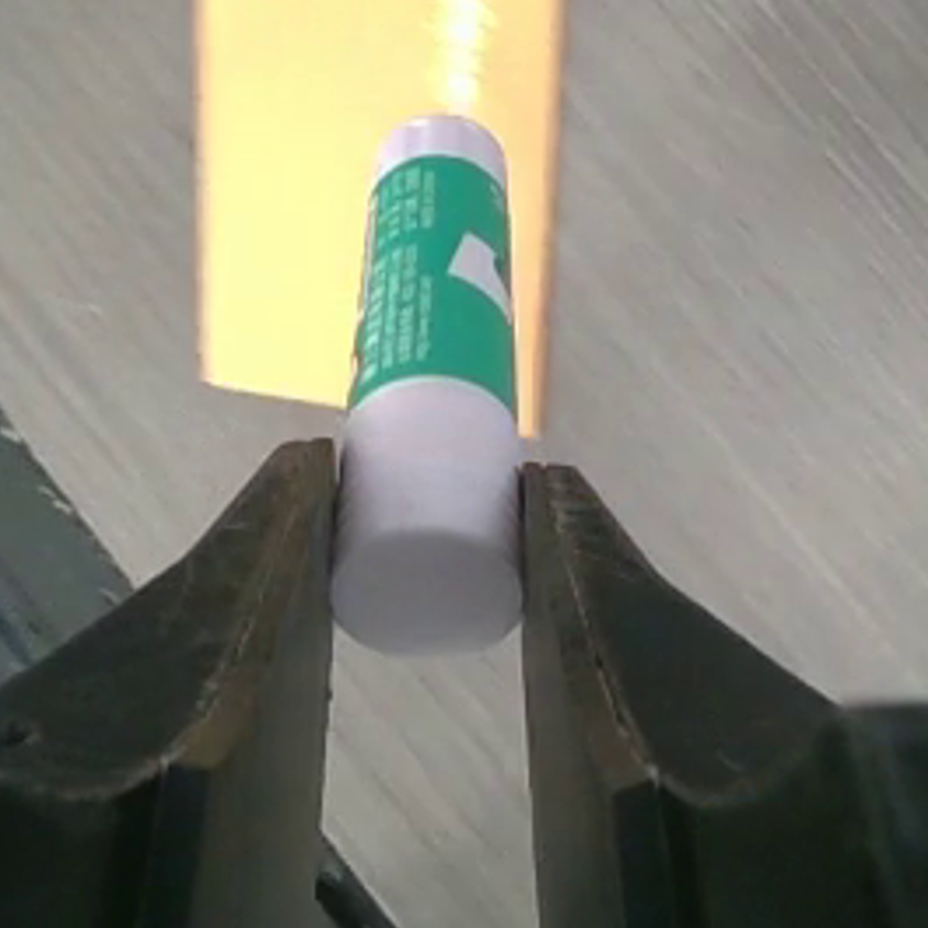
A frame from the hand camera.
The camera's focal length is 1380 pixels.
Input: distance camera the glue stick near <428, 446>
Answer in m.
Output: I'd estimate 0.137 meters.
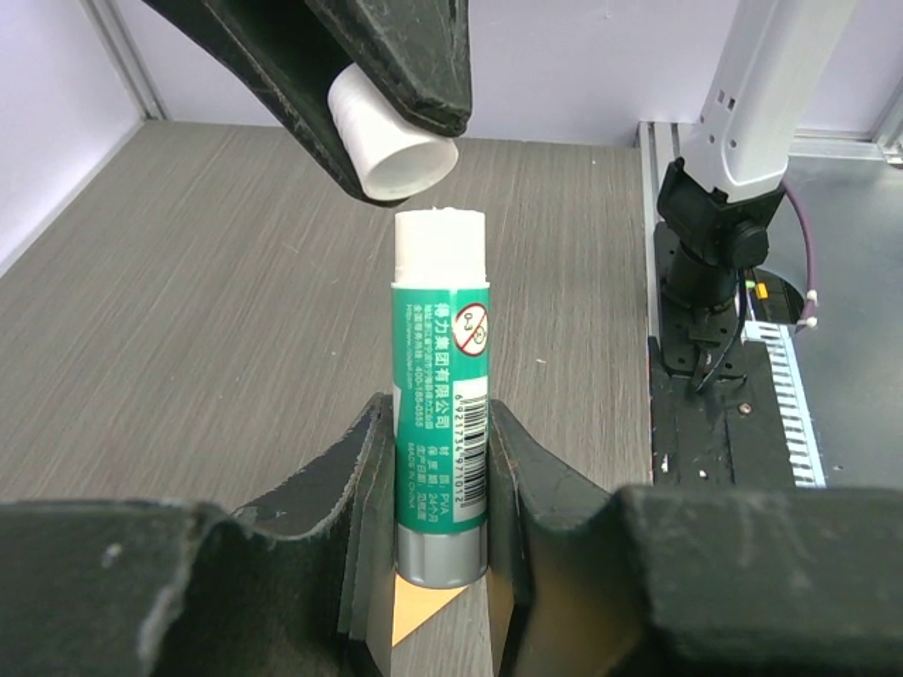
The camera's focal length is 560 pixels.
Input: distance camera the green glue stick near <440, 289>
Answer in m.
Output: I'd estimate 0.101 meters.
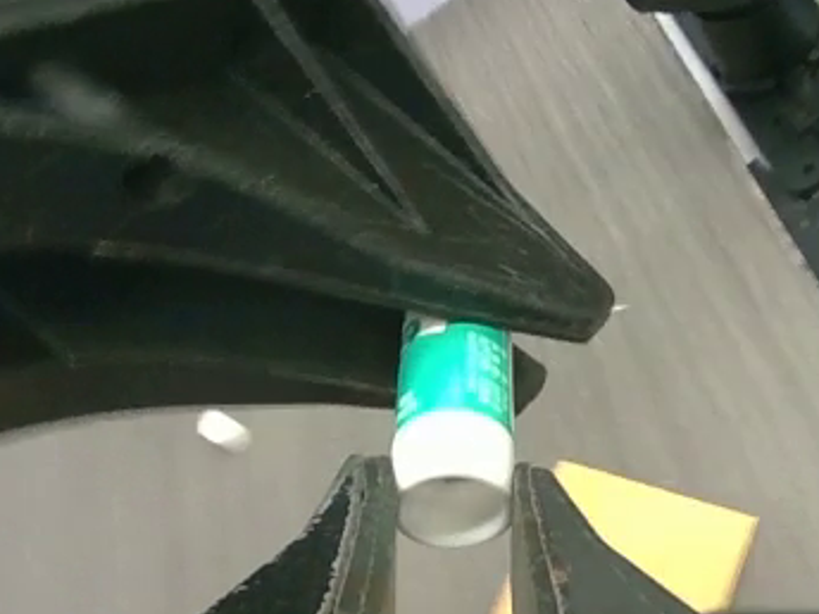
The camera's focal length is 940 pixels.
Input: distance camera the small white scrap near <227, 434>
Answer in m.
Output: I'd estimate 0.644 meters.
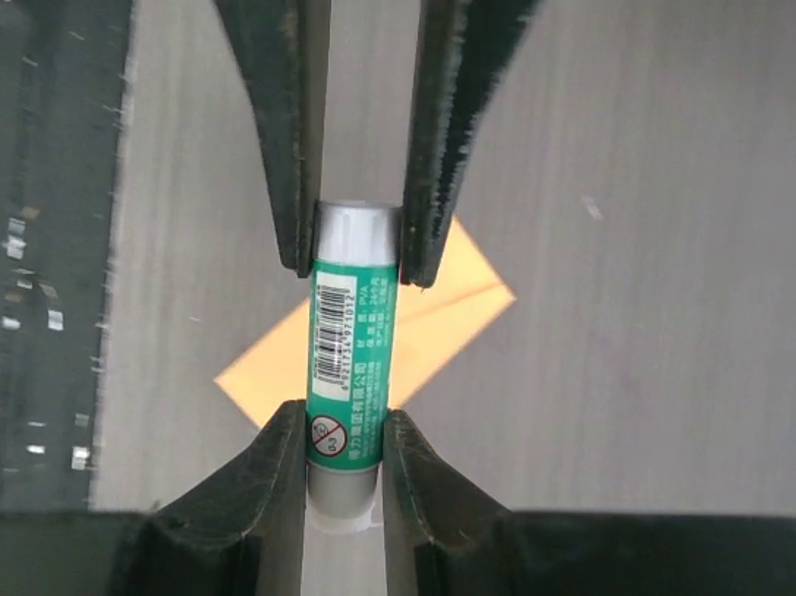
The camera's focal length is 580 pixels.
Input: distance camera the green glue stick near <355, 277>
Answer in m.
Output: I'd estimate 0.114 meters.
